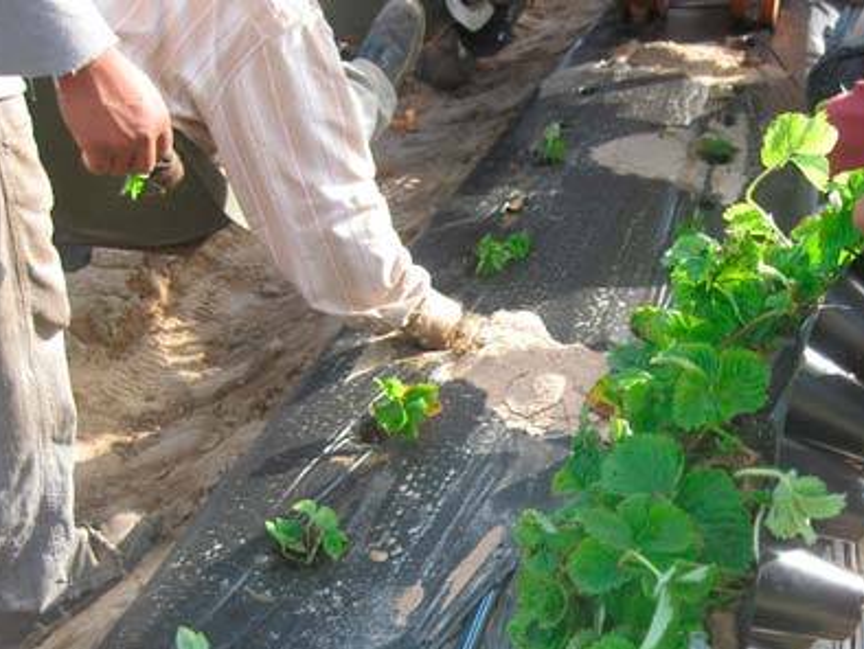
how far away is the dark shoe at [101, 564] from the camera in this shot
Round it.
1.4 m
